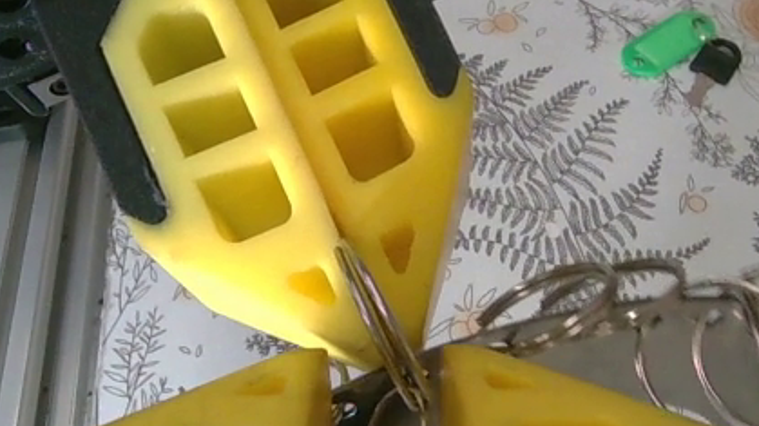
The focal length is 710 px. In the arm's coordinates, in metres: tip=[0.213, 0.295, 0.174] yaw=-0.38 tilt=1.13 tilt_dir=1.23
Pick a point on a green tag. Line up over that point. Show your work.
Green tag: at (674, 38)
Spot straight below the gripper: (385, 381)
Gap right in the picture: about 0.125 m
Gap up in the picture: about 0.199 m
Picture right, in the arm's axes = (cos(yaw), sin(yaw)) = (cos(-0.38), sin(-0.38)) = (0.929, -0.371)
Picture up, in the arm's axes = (-sin(yaw), cos(yaw)) = (0.371, 0.929)
Move = gap right * picture right + gap up * picture up = 0.125 * (0.929, -0.371) + 0.199 * (0.371, 0.929) = (0.190, 0.138) m
Goal = tip + move = (0.213, 0.295) + (0.190, 0.138) = (0.403, 0.433) m
Distance to move = sqrt(0.190^2 + 0.138^2) = 0.235 m
Already lined up (within 0.02 m)? 0.235 >= 0.02, so no
